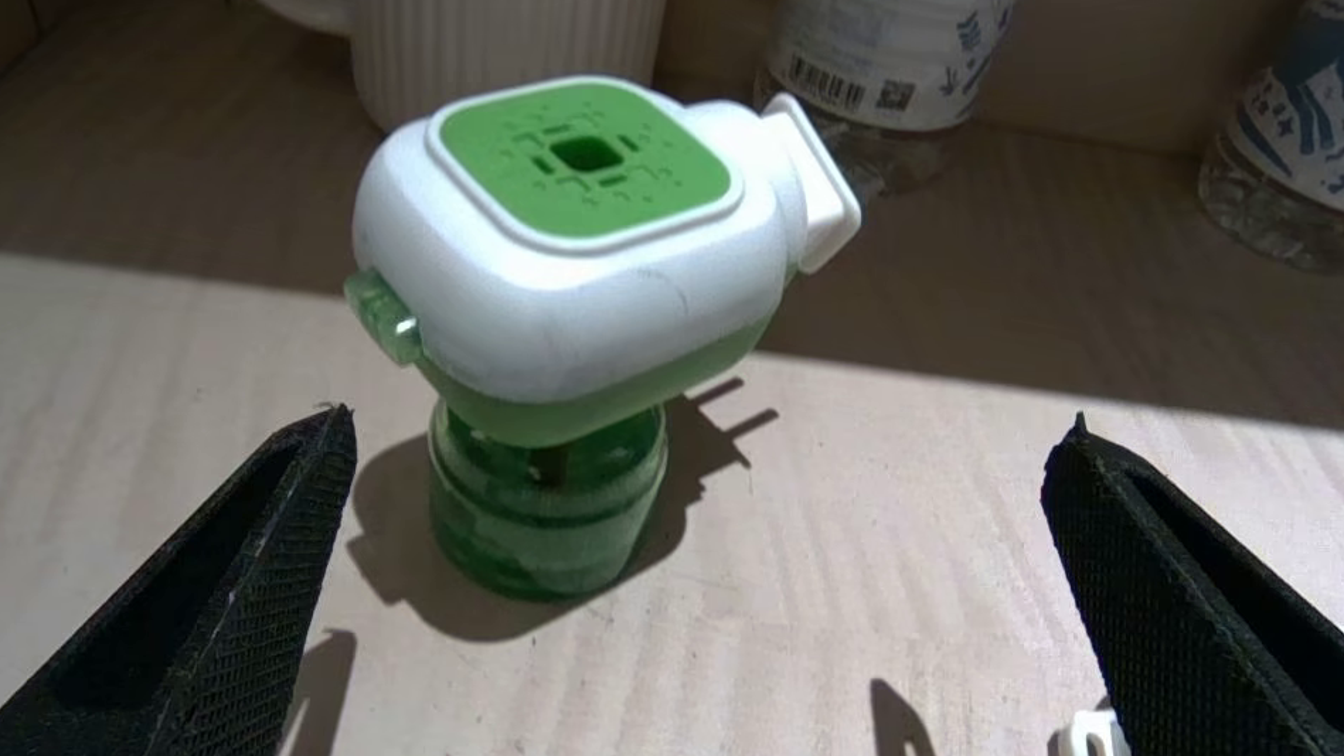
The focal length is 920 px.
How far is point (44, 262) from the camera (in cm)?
21.8
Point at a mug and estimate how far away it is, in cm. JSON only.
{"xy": [460, 21], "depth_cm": 23.2}
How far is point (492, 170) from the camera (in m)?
0.123
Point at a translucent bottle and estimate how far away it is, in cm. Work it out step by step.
Pixel: (894, 19)
Endpoints: (773, 33), (979, 84)
Size in the image = √((979 - 773)² + (84 - 33)²) = 212 px
Actual size ≈ 6.2 cm
Distance from the camera = focal length · actual size / size in the image = 920 · 6.2 / 212 = 26.9 cm
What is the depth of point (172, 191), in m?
0.243
